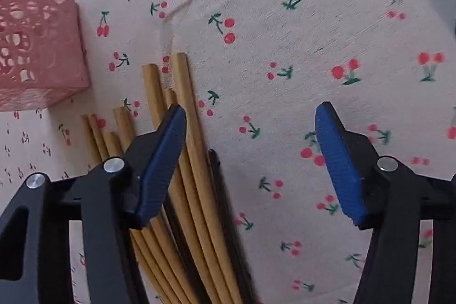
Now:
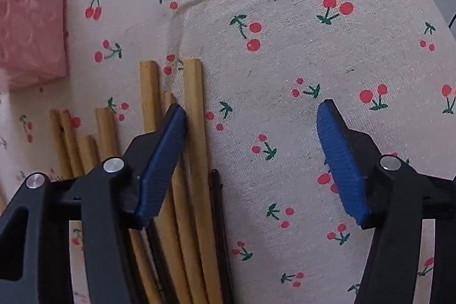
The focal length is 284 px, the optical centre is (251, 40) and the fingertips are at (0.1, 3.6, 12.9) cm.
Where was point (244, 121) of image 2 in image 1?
[230, 105]
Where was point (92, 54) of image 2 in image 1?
[106, 65]
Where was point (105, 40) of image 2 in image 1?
[114, 52]
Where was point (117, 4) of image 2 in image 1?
[120, 21]
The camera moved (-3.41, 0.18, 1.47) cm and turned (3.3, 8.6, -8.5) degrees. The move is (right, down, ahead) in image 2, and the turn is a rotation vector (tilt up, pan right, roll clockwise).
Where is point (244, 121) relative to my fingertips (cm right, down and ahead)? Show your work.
In image 1: (230, 105)
Lens distortion: small
Without the rotation = (230, 105) rotated by (-3.3, -8.6, 8.5) degrees = (175, 117)
Parallax in x = 175 − 244 = -69 px
Pixels from centre = 175 − 251 = -76 px
Depth = (focal length × move right − pixels from centre × move ahead) / parallax = (284 × (-3.41) − (-76) × 1.47) / (-69) = (-968.44 − (-111.72)) / (-69) = -856.72 / (-69) = 12.4 cm
Right of the camera ≈ -0.3 cm
Down from the camera ≈ 3.7 cm
From the fingertips = (right, down, depth) − fingertips = (-0.3, 3.7, 12.4) − (0.1, 3.6, 12.9) = (-0.4, 0.1, -0.5) cm
Between the fingers? yes
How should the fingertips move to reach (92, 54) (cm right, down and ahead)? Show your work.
In image 1: (106, 65)
Lens distortion: large, but it has little effect on this depth
Without the rotation = (106, 65) rotated by (-3.3, -8.6, 8.5) degrees = (43, 57)
Parallax in x = 43 − 92 = -49 px
Pixels from centre = 43 − 251 = -208 px
Depth = (focal length × move right − pixels from centre × move ahead) / parallax = (284 × (-3.41) − (-208) × 1.47) / (-49) = (-968.44 − (-305.76)) / (-49) = -662.68 / (-49) = 13.5 cm
Right of the camera ≈ -8.6 cm
Down from the camera ≈ 0.8 cm
From the fingertips = (right, down, depth) − fingertips = (-8.6, 0.8, 13.5) − (0.1, 3.6, 12.9) = (-8.7, -2.8, 0.6) cm
Between the fingers? no
